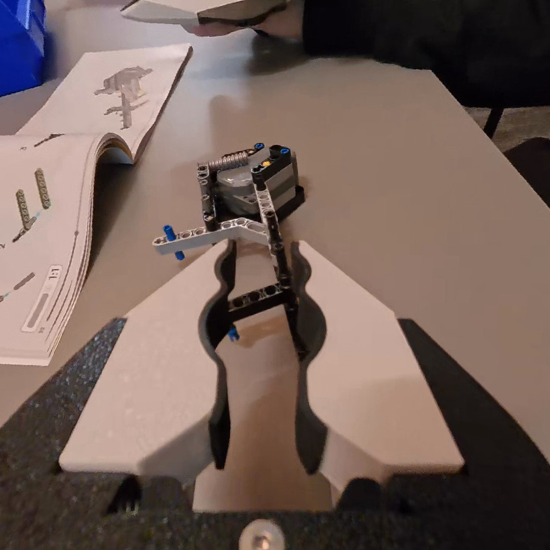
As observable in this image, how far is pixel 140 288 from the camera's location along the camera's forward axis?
234 mm

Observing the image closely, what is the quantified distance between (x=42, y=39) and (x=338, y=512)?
509 mm

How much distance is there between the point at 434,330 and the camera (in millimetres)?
200

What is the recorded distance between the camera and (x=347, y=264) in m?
0.23

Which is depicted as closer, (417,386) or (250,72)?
(417,386)

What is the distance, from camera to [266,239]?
0.21 meters

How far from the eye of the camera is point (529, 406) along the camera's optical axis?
0.570 ft

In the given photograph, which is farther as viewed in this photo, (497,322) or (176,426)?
(497,322)

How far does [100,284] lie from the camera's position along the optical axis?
23.9 centimetres

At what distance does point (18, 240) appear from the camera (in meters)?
0.25

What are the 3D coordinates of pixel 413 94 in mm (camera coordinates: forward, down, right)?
(327, -152, 115)

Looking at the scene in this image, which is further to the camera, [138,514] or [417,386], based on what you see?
[417,386]

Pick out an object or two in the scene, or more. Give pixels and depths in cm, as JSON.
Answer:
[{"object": "grey table", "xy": [425, 249], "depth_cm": 23.2}, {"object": "instruction booklet", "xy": [9, 234], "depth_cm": 25.7}]

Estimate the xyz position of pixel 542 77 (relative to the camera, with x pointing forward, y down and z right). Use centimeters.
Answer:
(34.4, -17.2, 23.3)

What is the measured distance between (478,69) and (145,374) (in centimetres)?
39.5

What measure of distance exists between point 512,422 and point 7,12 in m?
0.48

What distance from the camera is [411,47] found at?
0.34 m

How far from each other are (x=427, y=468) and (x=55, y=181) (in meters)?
0.28
